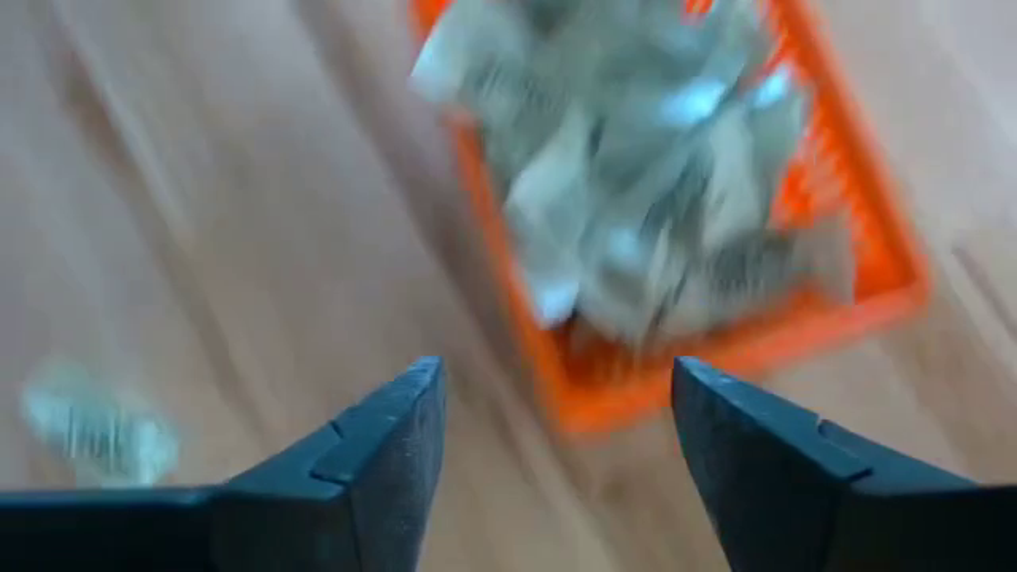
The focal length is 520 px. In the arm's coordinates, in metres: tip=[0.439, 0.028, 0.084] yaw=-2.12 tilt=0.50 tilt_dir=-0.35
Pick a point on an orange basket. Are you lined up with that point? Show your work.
Orange basket: at (606, 386)
Spot straight below the gripper: (567, 370)
Error right in the picture ≈ 0.011 m
Error up in the picture ≈ -0.005 m
Picture right, in the arm's axes = (cos(yaw), sin(yaw)) = (cos(-2.12), sin(-2.12)) = (-0.522, -0.853)
Picture up, in the arm's axes = (-sin(yaw), cos(yaw)) = (0.853, -0.522)
Move = error right × picture right + error up × picture up = 0.011 × (-0.522, -0.853) + (-0.005) × (0.853, -0.522) = (-0.010, -0.007) m
Target = tip + move = (0.439, 0.028) + (-0.010, -0.007) = (0.429, 0.021) m
Length of the move = √((-0.010)² + (-0.007)²) = 0.012 m
Lined up (within 0.02 m)? 0.012 < 0.02, so yes
